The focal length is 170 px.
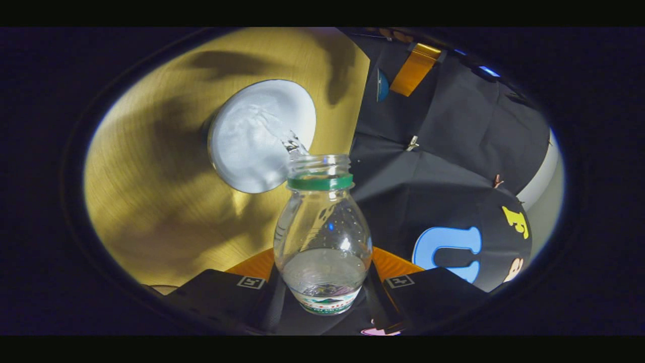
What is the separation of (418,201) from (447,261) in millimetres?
278

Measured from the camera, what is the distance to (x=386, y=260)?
0.317 feet

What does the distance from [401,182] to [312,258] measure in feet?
2.060

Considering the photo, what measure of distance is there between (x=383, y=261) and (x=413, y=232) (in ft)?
1.508

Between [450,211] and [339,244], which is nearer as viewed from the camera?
[339,244]

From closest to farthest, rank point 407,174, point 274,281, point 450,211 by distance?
point 274,281 < point 450,211 < point 407,174

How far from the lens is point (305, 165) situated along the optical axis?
0.082 m

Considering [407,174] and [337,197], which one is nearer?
[337,197]

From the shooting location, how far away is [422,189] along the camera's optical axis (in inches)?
21.33

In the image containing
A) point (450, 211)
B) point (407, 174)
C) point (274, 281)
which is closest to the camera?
point (274, 281)

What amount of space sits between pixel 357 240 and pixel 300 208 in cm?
3.8

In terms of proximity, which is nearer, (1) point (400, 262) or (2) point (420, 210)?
(1) point (400, 262)

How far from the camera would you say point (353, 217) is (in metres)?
0.087

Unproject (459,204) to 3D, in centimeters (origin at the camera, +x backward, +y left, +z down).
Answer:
(-42.7, -49.9, 8.0)

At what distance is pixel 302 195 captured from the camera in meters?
0.085

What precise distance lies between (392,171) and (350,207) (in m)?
0.647

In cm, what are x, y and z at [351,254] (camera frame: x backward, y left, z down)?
(-8.0, -1.5, 4.3)

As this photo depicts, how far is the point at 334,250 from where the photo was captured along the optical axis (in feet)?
0.260

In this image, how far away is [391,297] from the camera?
55 mm

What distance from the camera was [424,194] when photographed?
526 millimetres

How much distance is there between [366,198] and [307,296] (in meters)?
0.581

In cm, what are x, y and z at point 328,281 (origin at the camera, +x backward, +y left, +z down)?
(-7.9, -0.3, 6.4)

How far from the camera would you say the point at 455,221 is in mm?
401
